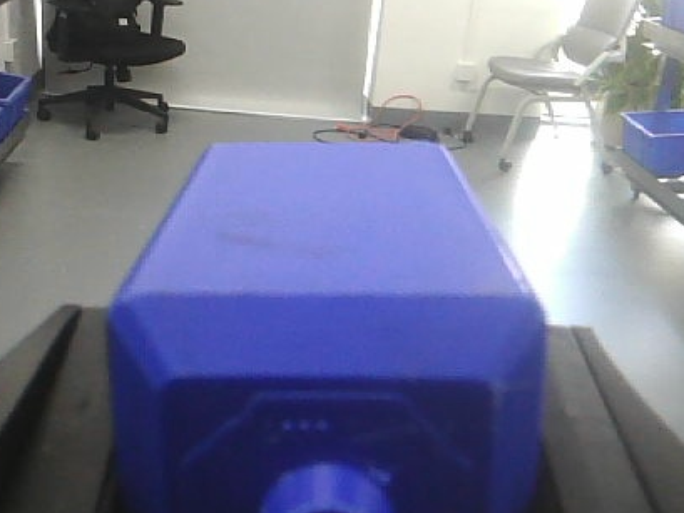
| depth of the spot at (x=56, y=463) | 8.3 centimetres |
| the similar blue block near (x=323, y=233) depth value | 9.4 centimetres |
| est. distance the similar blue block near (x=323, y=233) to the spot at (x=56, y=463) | 3.7 centimetres |
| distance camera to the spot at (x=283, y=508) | 7.6 centimetres |
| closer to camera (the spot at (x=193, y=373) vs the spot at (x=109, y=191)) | the spot at (x=193, y=373) |
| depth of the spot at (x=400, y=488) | 7.8 centimetres |
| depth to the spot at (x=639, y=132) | 304.2 centimetres |
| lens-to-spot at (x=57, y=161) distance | 317.7 centimetres |
